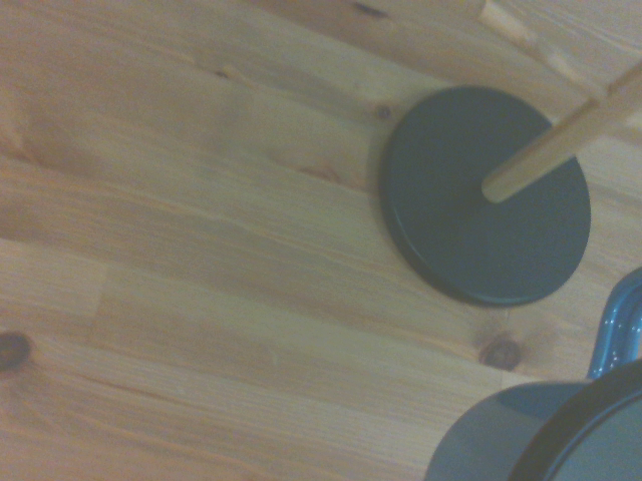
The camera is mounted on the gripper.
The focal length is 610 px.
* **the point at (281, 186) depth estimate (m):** 0.394
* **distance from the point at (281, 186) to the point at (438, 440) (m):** 0.188
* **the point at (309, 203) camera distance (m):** 0.396
